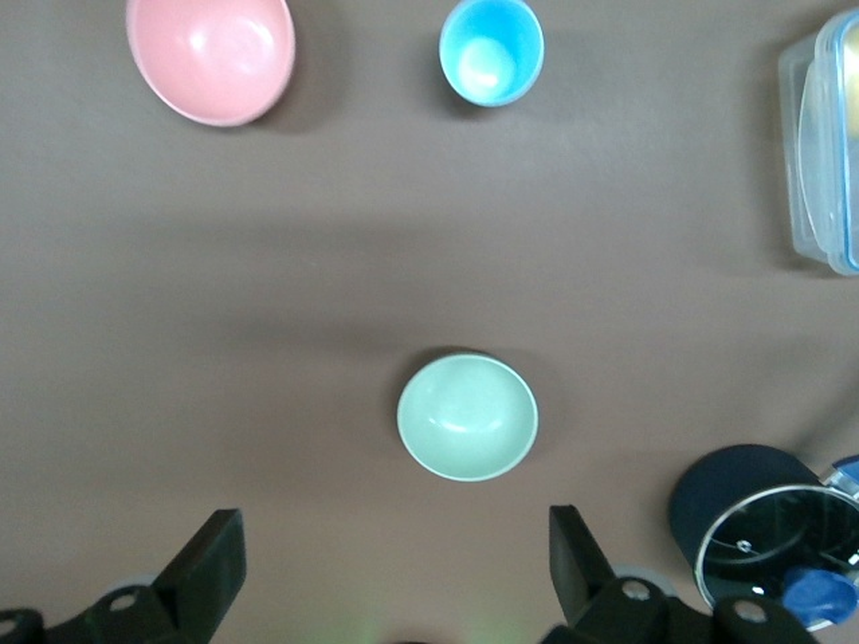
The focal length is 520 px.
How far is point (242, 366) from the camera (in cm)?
55.5
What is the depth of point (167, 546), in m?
0.633
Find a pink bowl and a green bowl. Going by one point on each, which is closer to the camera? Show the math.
Pink bowl: at (216, 59), depth: about 45.8 cm
Green bowl: at (466, 412), depth: about 55.1 cm
Comparison: 45.8 < 55.1
Closer to the camera: pink bowl
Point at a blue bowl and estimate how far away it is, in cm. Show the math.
Position in the image: (490, 43)
Opposite edges: (439, 53), (542, 53)
Apparent size = 542 - 439 = 103 px
Physical size: about 8.1 cm
Depth = focal length * physical size / apparent size = 520 * 8.1 / 103 = 40.9 cm
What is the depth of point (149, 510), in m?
0.619
